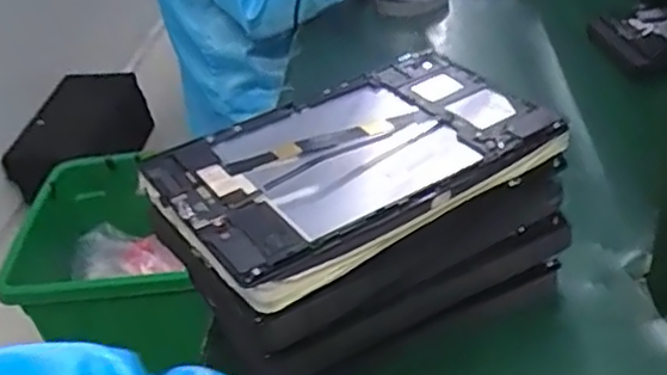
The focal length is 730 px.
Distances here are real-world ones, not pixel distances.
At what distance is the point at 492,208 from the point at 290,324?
165 millimetres

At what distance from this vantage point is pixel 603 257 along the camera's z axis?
0.601 metres

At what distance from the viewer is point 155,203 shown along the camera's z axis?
503mm

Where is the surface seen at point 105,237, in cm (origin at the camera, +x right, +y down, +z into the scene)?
(-33.4, 7.5, 110.7)

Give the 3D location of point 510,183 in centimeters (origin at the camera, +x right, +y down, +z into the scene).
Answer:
(11.7, -0.3, 47.9)

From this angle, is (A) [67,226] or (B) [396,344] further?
(A) [67,226]

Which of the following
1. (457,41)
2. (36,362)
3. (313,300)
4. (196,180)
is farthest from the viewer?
(457,41)

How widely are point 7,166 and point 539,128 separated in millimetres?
2499

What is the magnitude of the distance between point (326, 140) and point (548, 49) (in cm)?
50.9

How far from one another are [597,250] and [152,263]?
2.186 feet

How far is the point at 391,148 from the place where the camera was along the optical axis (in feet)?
1.612

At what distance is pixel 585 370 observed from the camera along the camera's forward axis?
50.6cm

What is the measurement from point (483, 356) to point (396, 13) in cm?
77.1

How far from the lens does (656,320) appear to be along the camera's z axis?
530mm

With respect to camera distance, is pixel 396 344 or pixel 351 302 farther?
pixel 396 344

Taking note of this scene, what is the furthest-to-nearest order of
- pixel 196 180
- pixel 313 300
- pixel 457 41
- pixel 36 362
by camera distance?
1. pixel 457 41
2. pixel 196 180
3. pixel 313 300
4. pixel 36 362

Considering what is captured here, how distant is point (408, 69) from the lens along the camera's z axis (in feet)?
1.881

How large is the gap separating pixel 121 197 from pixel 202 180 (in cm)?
79.3

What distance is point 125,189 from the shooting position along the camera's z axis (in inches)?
49.74

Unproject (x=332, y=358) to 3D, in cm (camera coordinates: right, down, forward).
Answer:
(-0.1, 11.3, 47.8)

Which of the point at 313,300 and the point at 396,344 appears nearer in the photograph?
the point at 313,300

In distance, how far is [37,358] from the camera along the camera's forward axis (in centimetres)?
32.8

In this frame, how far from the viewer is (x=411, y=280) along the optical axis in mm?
478
